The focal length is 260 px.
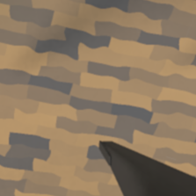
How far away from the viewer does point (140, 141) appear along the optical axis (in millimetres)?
191

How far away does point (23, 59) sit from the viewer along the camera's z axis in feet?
0.524

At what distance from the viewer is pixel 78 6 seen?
0.162 meters

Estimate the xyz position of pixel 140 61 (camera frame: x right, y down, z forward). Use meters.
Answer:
(0.026, -0.024, 0.178)

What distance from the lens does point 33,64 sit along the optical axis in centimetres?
16.2

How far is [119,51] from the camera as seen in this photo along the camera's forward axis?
17.4cm

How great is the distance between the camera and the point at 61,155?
0.180 m

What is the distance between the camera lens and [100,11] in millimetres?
165

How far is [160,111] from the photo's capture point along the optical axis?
189 millimetres

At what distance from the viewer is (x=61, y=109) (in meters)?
0.173
